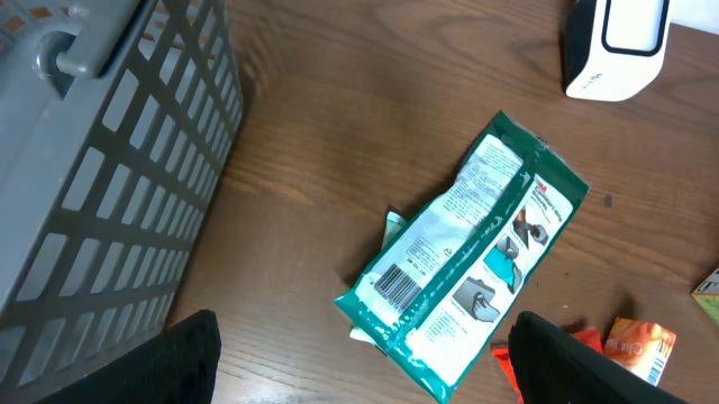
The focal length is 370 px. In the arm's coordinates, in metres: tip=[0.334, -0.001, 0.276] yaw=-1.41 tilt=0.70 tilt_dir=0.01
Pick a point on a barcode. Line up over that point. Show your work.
Barcode: pixel (396, 285)
Going straight down, the gripper lands at: (325, 298)
Offset right in the picture ≈ 0.063 m
Offset up in the picture ≈ 0.014 m
Picture right, in the arm's axes = (cos(yaw), sin(yaw)) = (cos(-1.41), sin(-1.41)) = (0.160, -0.987)
Picture up, in the arm's axes = (-sin(yaw), cos(yaw)) = (0.987, 0.160)
Move = offset right × picture right + offset up × picture up = 0.063 × (0.160, -0.987) + 0.014 × (0.987, 0.160) = (0.024, -0.060) m
New position = tip + move = (0.334, -0.001) + (0.024, -0.060) = (0.358, -0.061) m
Length of the move = √(0.024² + (-0.060)²) = 0.065 m
Already lined up (within 0.02 m)? 0.065 ≥ 0.02, so no
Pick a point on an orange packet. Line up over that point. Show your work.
Orange packet: pixel (640, 341)
Going straight down, the gripper lands at: (325, 298)
Offset right in the picture ≈ 0.305 m
Offset up in the picture ≈ -0.038 m
Picture right, in the arm's axes = (cos(yaw), sin(yaw)) = (cos(-1.41), sin(-1.41)) = (0.160, -0.987)
Picture up, in the arm's axes = (-sin(yaw), cos(yaw)) = (0.987, 0.160)
Move = offset right × picture right + offset up × picture up = 0.305 × (0.160, -0.987) + (-0.038) × (0.987, 0.160) = (0.011, -0.307) m
New position = tip + move = (0.334, -0.001) + (0.011, -0.307) = (0.345, -0.308) m
Length of the move = √(0.011² + (-0.307)²) = 0.307 m
Already lined up (within 0.02 m)? 0.307 ≥ 0.02, so no
